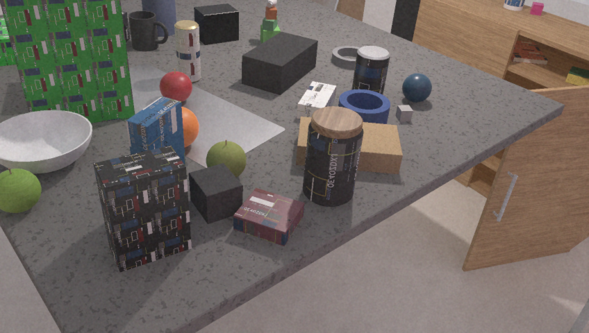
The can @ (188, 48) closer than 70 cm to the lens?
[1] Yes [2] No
2
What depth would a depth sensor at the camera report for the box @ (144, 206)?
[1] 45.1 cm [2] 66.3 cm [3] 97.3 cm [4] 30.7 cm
2
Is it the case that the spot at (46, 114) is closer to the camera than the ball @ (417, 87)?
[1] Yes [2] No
1
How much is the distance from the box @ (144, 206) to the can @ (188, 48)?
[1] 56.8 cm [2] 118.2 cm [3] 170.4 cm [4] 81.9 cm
1
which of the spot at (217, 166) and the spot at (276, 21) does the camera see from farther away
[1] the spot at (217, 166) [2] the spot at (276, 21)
2
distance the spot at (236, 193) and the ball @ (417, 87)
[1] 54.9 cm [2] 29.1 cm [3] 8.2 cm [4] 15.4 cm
1
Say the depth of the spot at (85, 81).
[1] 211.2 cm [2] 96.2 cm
2
